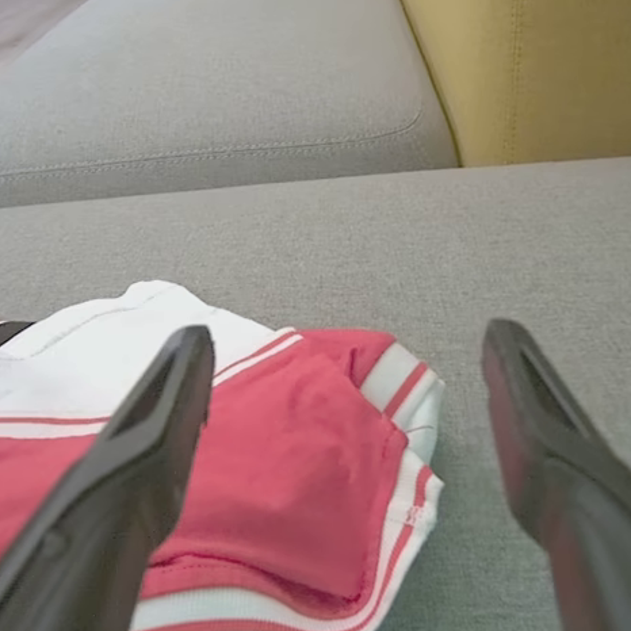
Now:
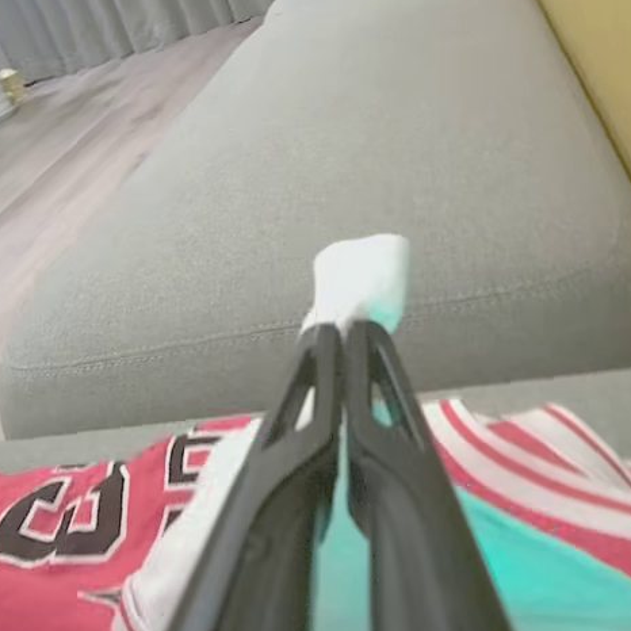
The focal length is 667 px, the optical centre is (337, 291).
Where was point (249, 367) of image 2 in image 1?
[136, 185]
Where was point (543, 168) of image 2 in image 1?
[373, 71]
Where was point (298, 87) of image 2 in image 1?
[181, 3]
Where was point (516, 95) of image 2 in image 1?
[361, 27]
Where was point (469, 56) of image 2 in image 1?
out of view
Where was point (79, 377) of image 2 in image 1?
out of view
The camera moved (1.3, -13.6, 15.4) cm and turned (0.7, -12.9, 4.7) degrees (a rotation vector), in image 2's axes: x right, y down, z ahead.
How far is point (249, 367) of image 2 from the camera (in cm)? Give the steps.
In image 1: (136, 185)
Lens distortion: small
With the camera's turn undone = (136, 185) rotated by (-0.7, 12.9, -4.7) degrees = (285, 208)
Shift in y = 208 - 367 = -159 px
Pixels from centre = 208 - 291 = -83 px
Depth = (focal length * move down - pixels from centre * move ahead) / shift = (667 * (-13.6) - (-83) * 15.4) / (-159) = (-9071.2 - (-1278.2)) / (-159) = -7793 / (-159) = 49.0 cm
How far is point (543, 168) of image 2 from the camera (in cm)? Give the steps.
In image 1: (373, 71)
Lens distortion: small
With the camera's turn undone = (373, 71) rotated by (-0.7, 12.9, -4.7) degrees = (509, 64)
Shift in y = 64 - 168 = -104 px
Pixels from centre = 64 - 291 = -227 px
Depth = (focal length * move down - pixels from centre * move ahead) / shift = (667 * (-13.6) - (-227) * 15.4) / (-104) = (-9071.2 - (-3495.8)) / (-104) = -5575.4 / (-104) = 53.6 cm
